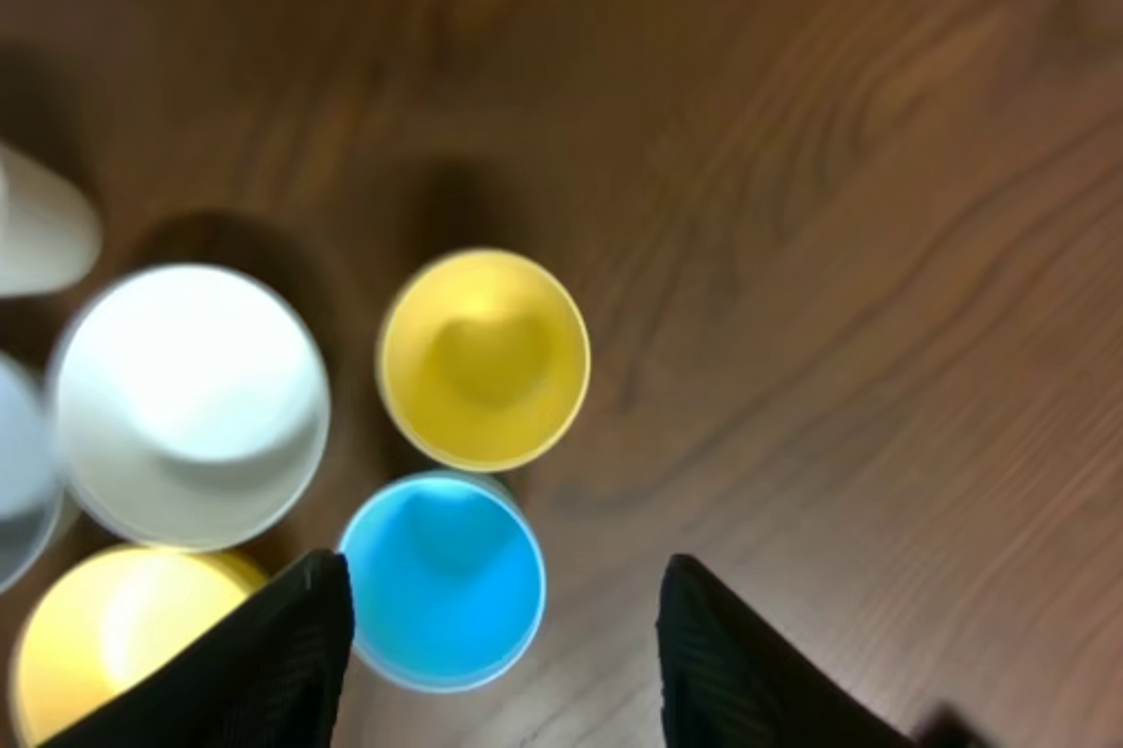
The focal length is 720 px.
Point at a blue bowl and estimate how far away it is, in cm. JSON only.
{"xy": [441, 548], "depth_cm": 33.7}
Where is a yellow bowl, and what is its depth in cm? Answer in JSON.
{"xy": [142, 597], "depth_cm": 34.4}
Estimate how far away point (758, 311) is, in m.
0.332
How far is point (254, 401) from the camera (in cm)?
34.5
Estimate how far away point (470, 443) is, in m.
0.284
